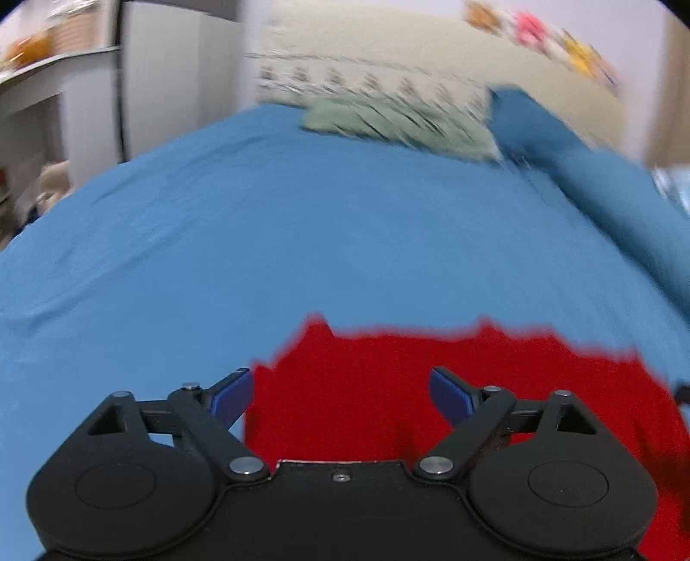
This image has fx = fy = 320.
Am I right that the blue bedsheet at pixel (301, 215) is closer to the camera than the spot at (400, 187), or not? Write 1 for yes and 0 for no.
1
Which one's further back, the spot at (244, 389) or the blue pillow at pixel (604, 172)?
blue pillow at pixel (604, 172)
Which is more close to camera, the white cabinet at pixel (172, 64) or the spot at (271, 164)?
spot at (271, 164)
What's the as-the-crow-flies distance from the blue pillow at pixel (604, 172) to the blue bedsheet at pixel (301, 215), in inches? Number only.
32.6
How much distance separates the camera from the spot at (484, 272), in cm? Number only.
37.3
